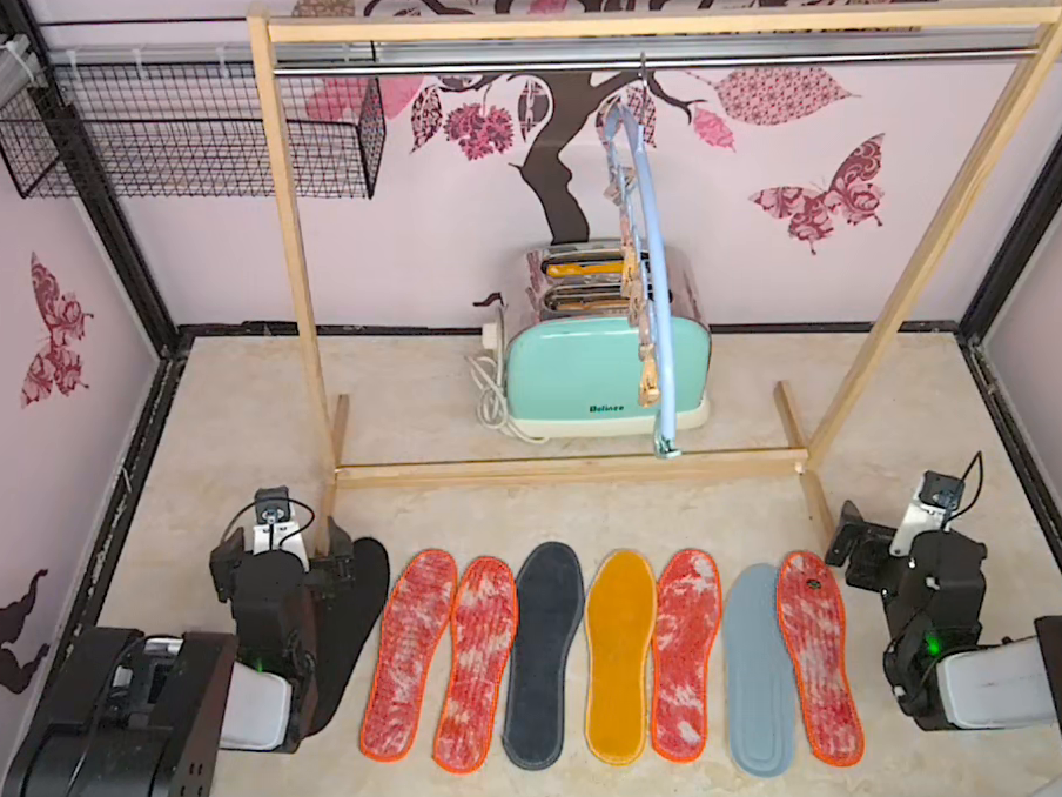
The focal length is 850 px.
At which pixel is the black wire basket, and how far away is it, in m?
(160, 148), 1.076 m
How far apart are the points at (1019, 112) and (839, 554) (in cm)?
44.8
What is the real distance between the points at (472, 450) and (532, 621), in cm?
26.0
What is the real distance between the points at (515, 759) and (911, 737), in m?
0.405
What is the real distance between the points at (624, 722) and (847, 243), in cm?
71.0
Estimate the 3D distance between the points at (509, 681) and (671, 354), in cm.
44.8
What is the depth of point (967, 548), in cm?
74.9
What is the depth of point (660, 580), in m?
0.979
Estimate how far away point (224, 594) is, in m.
0.871
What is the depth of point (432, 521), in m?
1.052
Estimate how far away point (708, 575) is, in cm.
97.9
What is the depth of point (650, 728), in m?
0.875
